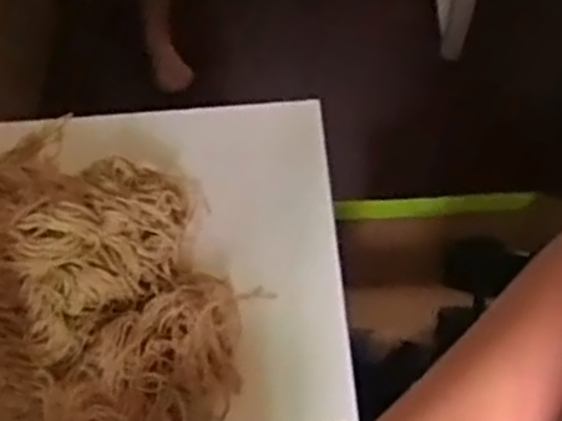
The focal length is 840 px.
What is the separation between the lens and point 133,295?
0.696m

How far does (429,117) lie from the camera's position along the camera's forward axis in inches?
88.96

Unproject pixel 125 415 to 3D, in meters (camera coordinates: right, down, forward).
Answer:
(-0.118, 0.155, 0.620)

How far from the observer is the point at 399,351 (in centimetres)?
88.9

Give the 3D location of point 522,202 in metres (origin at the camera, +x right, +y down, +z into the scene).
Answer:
(0.301, -0.008, 1.089)

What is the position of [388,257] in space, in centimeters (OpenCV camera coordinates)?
(13.1, 6.0, 106.0)

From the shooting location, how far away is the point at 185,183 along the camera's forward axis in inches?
30.89

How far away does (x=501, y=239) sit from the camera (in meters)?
1.065

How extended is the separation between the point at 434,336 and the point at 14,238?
0.449 m

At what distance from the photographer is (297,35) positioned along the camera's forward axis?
210.7 cm

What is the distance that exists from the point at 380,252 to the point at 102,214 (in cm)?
44.6

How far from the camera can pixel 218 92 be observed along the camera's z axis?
7.164 ft

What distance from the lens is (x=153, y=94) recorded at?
6.647ft

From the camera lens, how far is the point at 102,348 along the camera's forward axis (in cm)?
64.3
